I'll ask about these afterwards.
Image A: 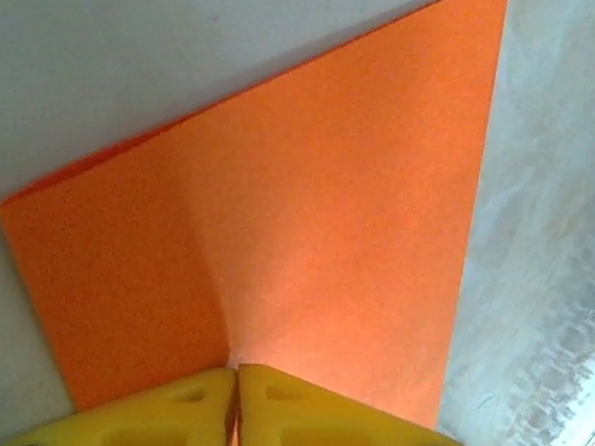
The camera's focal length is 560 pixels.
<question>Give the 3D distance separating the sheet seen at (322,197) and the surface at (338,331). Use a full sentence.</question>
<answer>Taking depth into account, the sheet seen at (322,197) and the surface at (338,331) are 3.5 centimeters apart.</answer>
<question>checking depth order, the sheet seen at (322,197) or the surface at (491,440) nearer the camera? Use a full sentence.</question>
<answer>Between the sheet seen at (322,197) and the surface at (491,440), the lens is nearest to the sheet seen at (322,197).</answer>
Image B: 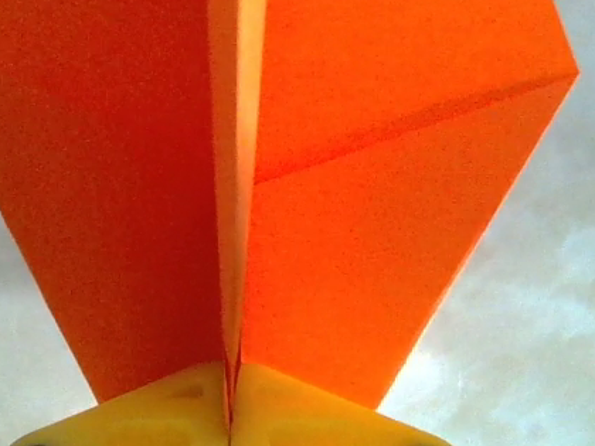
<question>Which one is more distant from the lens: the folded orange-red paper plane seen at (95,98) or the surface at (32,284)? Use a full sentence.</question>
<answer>As for the folded orange-red paper plane seen at (95,98) and the surface at (32,284), the farther away is the surface at (32,284).</answer>
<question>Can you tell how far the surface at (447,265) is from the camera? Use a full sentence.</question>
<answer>Relative to the camera, the surface at (447,265) sits at a depth of 9.1 centimeters.</answer>
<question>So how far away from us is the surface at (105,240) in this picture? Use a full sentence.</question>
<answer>The scene depth at the surface at (105,240) is 7.7 centimeters.</answer>
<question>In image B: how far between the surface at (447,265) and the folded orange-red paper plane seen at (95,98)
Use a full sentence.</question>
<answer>Measured in 3D, the distance from the surface at (447,265) to the folded orange-red paper plane seen at (95,98) is 5.8 centimeters.</answer>
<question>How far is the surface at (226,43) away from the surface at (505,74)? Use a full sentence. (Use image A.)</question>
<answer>The real-world distance between the surface at (226,43) and the surface at (505,74) is approximately 7.9 centimeters.</answer>
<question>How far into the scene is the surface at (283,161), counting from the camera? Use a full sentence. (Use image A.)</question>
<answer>Measured from the camera, the surface at (283,161) is 8.1 centimeters away.</answer>
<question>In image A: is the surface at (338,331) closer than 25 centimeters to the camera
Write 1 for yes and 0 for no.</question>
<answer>1</answer>
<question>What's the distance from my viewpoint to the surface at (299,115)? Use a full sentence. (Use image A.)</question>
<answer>The estimated depth of the surface at (299,115) from the camera is 7.9 centimeters.</answer>
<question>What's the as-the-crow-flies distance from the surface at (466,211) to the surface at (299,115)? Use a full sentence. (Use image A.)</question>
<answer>Taking depth into account, the surface at (466,211) and the surface at (299,115) are 7.1 centimeters apart.</answer>
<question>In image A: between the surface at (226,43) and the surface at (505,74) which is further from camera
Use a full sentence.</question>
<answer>Checking the surface at (226,43) against the surface at (505,74), the farther from the camera turns out to be the surface at (505,74).</answer>
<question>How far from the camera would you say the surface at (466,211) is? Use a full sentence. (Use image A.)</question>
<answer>The surface at (466,211) has a depth from the camera of 13.7 centimeters.</answer>
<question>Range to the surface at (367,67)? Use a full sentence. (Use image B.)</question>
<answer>The camera is separated from the surface at (367,67) by 7.8 centimeters.</answer>
